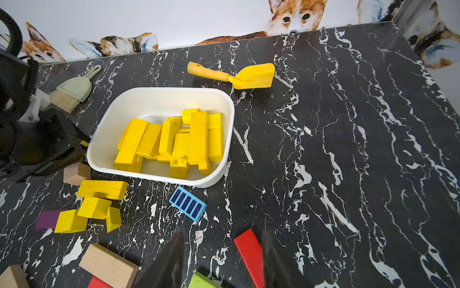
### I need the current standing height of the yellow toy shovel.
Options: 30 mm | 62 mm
30 mm

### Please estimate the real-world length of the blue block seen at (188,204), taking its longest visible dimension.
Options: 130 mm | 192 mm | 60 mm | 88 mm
60 mm

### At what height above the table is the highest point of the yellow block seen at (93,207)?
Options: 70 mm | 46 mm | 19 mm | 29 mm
29 mm

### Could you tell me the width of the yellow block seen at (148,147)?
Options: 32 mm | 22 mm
32 mm

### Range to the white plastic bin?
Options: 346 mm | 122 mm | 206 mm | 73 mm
346 mm

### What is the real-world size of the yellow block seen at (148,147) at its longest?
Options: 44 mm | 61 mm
61 mm

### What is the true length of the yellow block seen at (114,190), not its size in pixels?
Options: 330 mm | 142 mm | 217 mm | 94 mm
94 mm

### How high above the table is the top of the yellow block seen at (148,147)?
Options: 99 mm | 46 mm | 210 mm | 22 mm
46 mm

